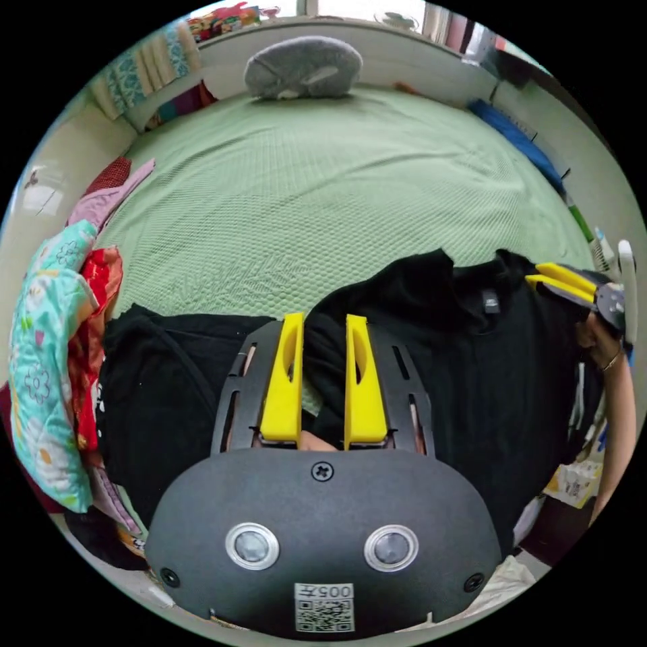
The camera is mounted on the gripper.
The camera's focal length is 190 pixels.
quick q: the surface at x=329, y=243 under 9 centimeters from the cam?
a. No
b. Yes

a.

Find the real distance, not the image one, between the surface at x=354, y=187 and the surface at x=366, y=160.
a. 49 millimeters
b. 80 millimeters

b.

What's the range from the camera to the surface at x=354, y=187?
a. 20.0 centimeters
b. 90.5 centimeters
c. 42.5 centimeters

a.

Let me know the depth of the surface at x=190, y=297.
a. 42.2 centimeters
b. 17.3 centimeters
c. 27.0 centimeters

b.

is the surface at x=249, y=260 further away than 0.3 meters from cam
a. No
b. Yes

a.

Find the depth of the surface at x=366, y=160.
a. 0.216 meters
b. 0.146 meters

a.

